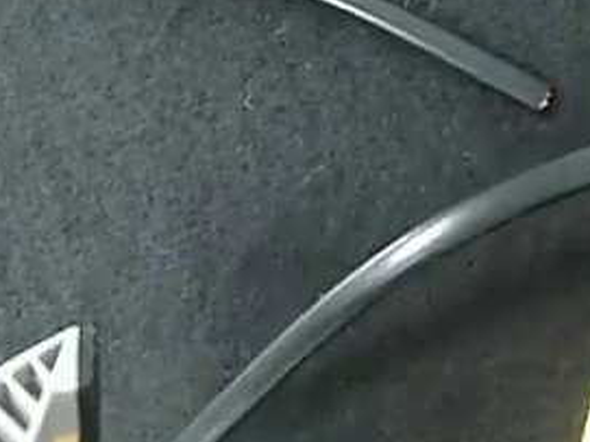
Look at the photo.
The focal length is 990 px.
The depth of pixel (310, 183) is 15 centimetres.
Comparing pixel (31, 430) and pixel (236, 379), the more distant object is pixel (236, 379).
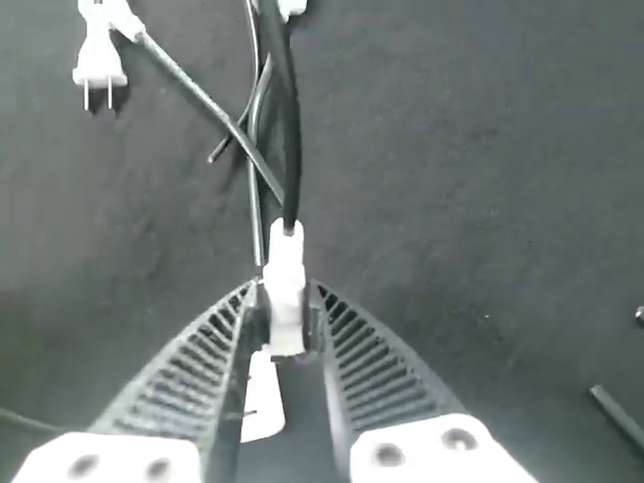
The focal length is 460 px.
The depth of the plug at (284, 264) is 13 centimetres.
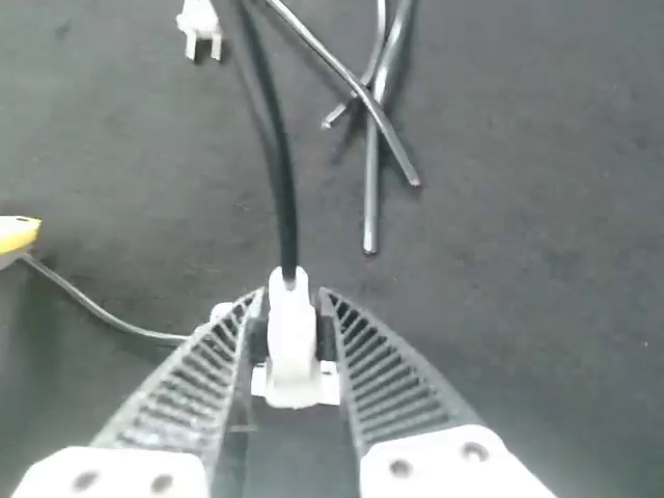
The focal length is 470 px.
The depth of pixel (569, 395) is 15 centimetres.
